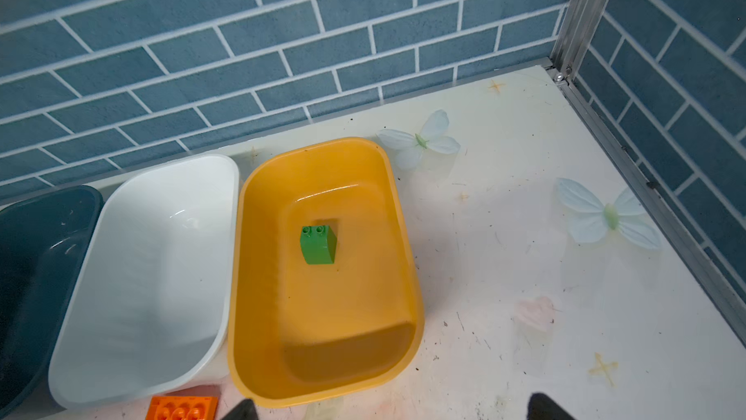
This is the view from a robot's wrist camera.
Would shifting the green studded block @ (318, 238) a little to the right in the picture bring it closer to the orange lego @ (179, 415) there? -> no
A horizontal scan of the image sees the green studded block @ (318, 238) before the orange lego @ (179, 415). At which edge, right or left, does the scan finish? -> left
